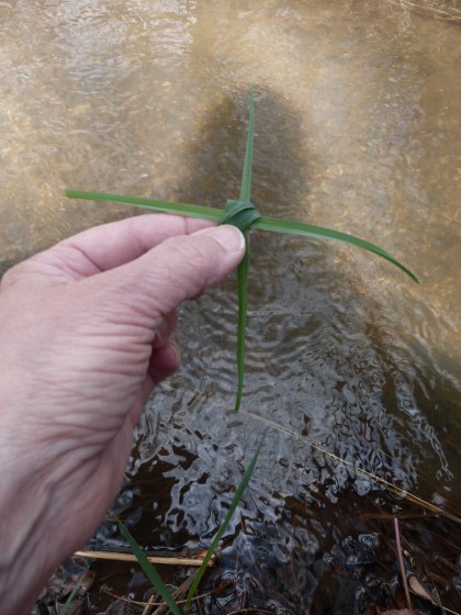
Query: How distant is the thin twig located at (402,563) from the dry reed stalk located at (150,558)?
[A] 6.4 centimeters
[B] 26.6 centimeters
[C] 13.0 centimeters
[D] 3.1 centimeters
Result: [B] 26.6 centimeters
Query: Please determine how far apart the surface at (7,477) and the surface at (302,293) are.
[A] 23.6 centimeters
[B] 60.5 centimeters
[C] 14.8 centimeters
[D] 37.8 centimeters
Result: [B] 60.5 centimeters
Query: So which is further, the thin twig located at (402,563) or the surface at (385,394)?
[A] the surface at (385,394)
[B] the thin twig located at (402,563)
Result: [A] the surface at (385,394)
Query: distance from camera to the surface at (7,477)?
[A] 91.6 centimeters
[B] 57.2 centimeters
Result: [B] 57.2 centimeters
Query: Ranking the dry reed stalk located at (150,558) and the surface at (178,406) by distance from the camera, which comes out farther?
[A] the dry reed stalk located at (150,558)
[B] the surface at (178,406)
Result: [B] the surface at (178,406)
Query: i need the depth for the surface at (302,293)
[A] 51.1 centimeters
[B] 108.9 centimeters
[C] 24.0 centimeters
Result: [B] 108.9 centimeters
